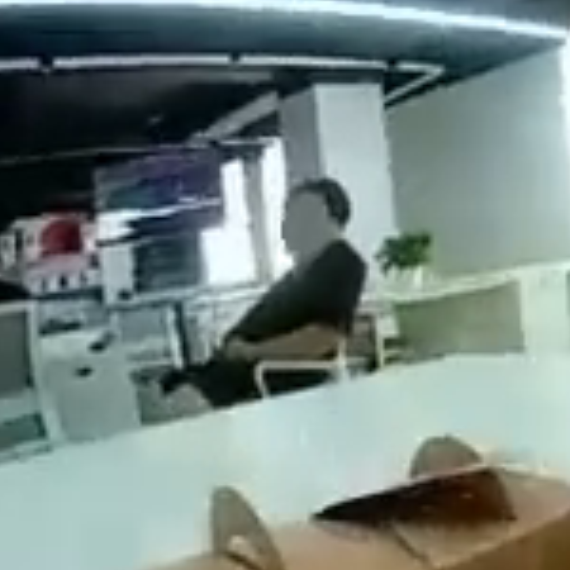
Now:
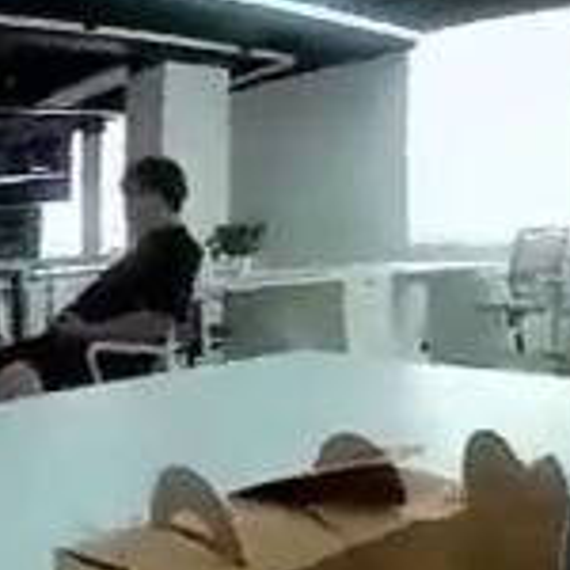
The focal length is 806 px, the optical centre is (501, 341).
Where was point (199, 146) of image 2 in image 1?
[358, 163]
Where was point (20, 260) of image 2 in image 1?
[183, 288]
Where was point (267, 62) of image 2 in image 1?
[416, 74]
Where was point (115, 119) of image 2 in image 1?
[273, 145]
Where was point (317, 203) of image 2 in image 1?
[483, 208]
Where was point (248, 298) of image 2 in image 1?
[424, 308]
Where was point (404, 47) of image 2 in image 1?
[552, 45]
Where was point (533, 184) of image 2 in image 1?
out of view
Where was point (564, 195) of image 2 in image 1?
out of view
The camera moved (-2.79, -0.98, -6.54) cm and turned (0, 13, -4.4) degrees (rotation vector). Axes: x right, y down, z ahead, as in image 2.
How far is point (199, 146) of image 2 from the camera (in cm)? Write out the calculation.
Match in image 1: (358, 163)
Lens distortion: too large to triangulate
Depth ≈ 557.4 cm
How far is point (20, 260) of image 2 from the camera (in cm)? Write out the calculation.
Match in image 1: (183, 288)
Lens distortion: too large to triangulate
Depth ≈ 286.8 cm
